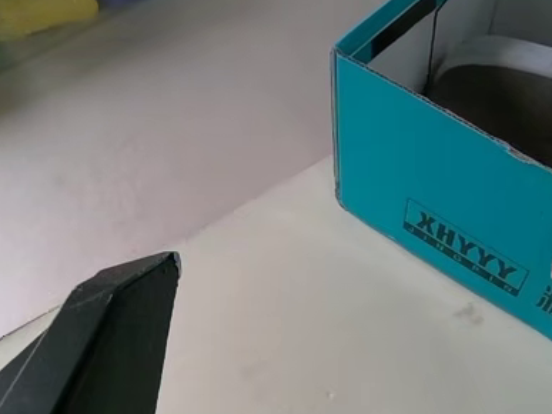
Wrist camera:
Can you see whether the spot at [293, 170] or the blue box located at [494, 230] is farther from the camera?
the spot at [293, 170]
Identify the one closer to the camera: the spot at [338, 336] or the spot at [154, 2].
the spot at [338, 336]
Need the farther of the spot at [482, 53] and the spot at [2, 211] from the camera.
the spot at [2, 211]
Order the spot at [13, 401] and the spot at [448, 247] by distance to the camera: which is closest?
the spot at [13, 401]
